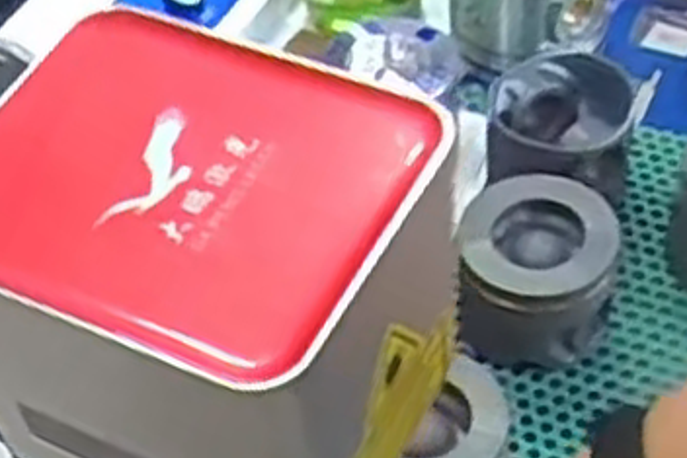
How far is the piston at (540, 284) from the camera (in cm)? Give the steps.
Edge pixels: (544, 174), (545, 369)
Physical size ≈ 11.2 cm
Apparent size = √((545 - 544)² + (369 - 174)²) = 195 px
Focal length ≈ 1340 px
Distance from the camera = focal length × physical size / apparent size = 1340 × 11.2 / 195 = 77.0 cm
